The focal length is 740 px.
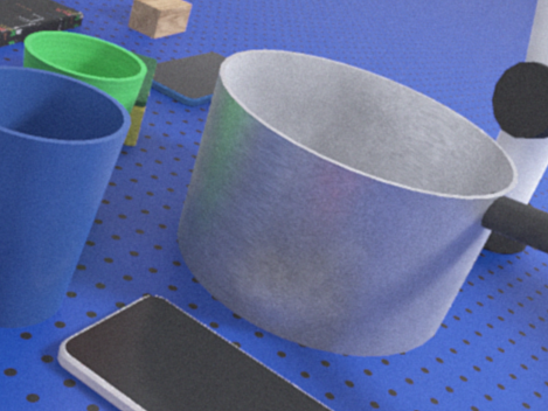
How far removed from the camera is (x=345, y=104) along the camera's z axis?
563mm

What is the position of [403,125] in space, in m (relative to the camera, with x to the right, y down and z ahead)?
(0.099, -0.062, 0.558)

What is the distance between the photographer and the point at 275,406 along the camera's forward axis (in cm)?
36.8

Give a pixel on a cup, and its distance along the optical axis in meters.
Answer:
[23, 187], 0.327 meters

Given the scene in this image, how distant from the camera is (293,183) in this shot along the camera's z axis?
1.285 feet

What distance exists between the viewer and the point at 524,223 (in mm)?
397

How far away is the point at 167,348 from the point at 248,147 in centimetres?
11.4

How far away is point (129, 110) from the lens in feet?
1.489

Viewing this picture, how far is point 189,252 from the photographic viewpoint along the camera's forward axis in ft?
1.517

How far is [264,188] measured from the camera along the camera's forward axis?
40.3 cm

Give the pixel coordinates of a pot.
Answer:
(380,238)

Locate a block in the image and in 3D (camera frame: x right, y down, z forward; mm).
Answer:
(159, 15), at (-125, -208, 817)

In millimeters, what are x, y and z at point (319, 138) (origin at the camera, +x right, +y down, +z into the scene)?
(36, -53, 576)

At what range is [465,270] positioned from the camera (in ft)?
1.468
